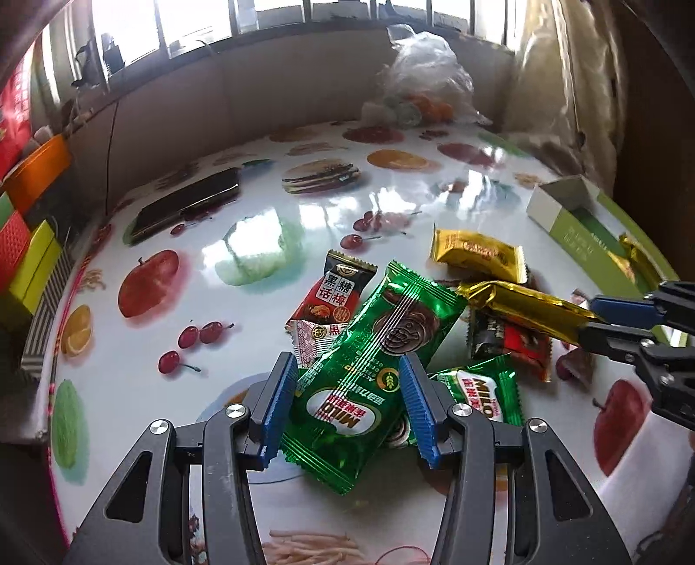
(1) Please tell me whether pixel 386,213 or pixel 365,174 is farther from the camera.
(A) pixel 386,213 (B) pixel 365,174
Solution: (B) pixel 365,174
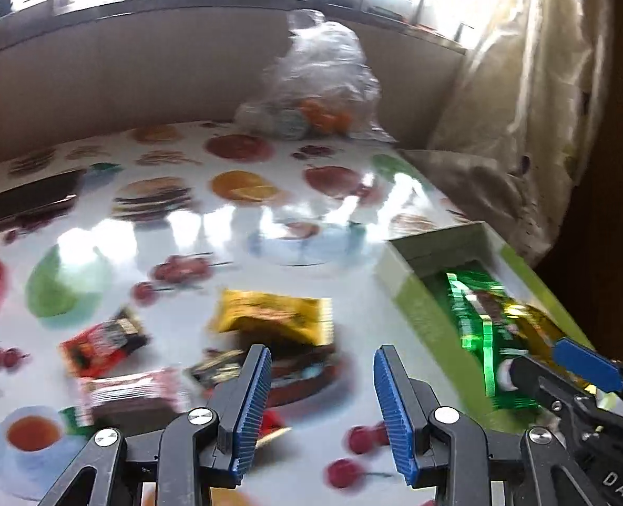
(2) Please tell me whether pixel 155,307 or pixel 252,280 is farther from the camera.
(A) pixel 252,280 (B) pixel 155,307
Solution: (A) pixel 252,280
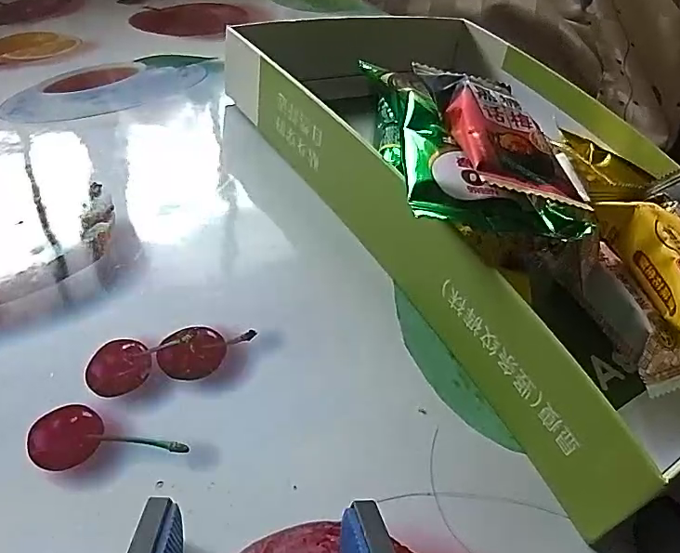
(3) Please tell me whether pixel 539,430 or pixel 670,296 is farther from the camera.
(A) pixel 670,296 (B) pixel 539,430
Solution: (A) pixel 670,296
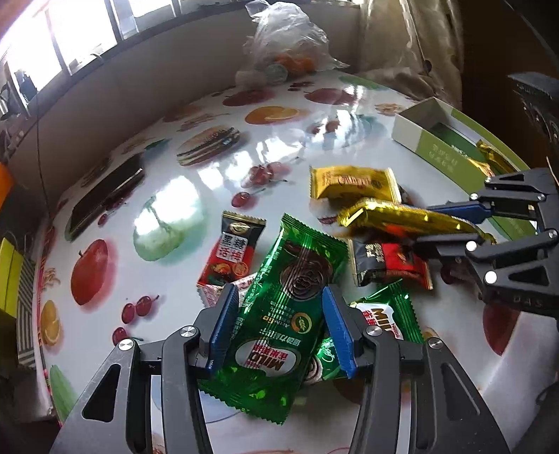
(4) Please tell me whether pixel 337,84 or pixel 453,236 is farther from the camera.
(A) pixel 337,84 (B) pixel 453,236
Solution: (A) pixel 337,84
